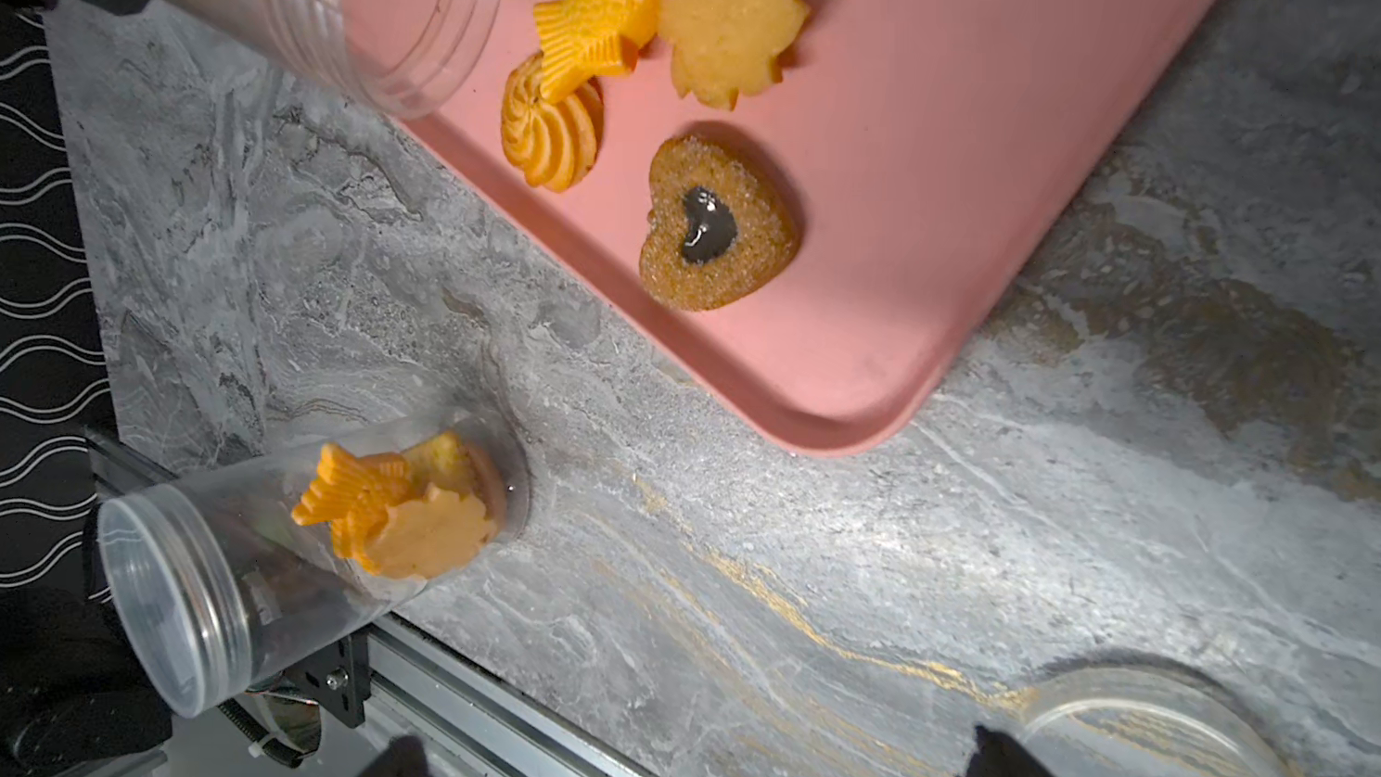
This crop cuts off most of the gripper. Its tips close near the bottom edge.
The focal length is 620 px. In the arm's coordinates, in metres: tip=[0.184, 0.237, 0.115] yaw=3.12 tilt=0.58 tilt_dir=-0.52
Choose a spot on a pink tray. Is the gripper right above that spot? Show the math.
Pink tray: at (1008, 0)
Where the gripper would land: (891, 535)
Offset right in the image: about 0.021 m
Offset up in the image: about 0.128 m
Image right, in the arm's axes = (cos(yaw), sin(yaw)) = (cos(3.12), sin(3.12)) = (-1.000, 0.022)
Image up, in the arm's axes = (-sin(yaw), cos(yaw)) = (-0.022, -1.000)
Move = offset right * image right + offset up * image up = 0.021 * (-1.000, 0.022) + 0.128 * (-0.022, -1.000) = (-0.024, -0.128) m
Goal = tip + move = (0.184, 0.237) + (-0.024, -0.128) = (0.160, 0.109) m
Length of the move = sqrt((-0.024)^2 + (-0.128)^2) = 0.130 m
Lined up (within 0.02 m)? 0.130 >= 0.02, so no
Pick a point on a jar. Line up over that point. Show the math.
Jar: at (261, 556)
Where the gripper would land: (891, 535)
Offset right in the image: about -0.166 m
Offset up in the image: about -0.009 m
Image right, in the arm's axes = (cos(yaw), sin(yaw)) = (cos(3.12), sin(3.12)) = (-1.000, 0.022)
Image up, in the arm's axes = (-sin(yaw), cos(yaw)) = (-0.022, -1.000)
Move = offset right * image right + offset up * image up = -0.166 * (-1.000, 0.022) + (-0.009) * (-0.022, -1.000) = (0.166, 0.005) m
Goal = tip + move = (0.184, 0.237) + (0.166, 0.005) = (0.350, 0.242) m
Length of the move = sqrt(0.166^2 + 0.005^2) = 0.166 m
Lined up already (within 0.02 m)? 0.166 >= 0.02, so no
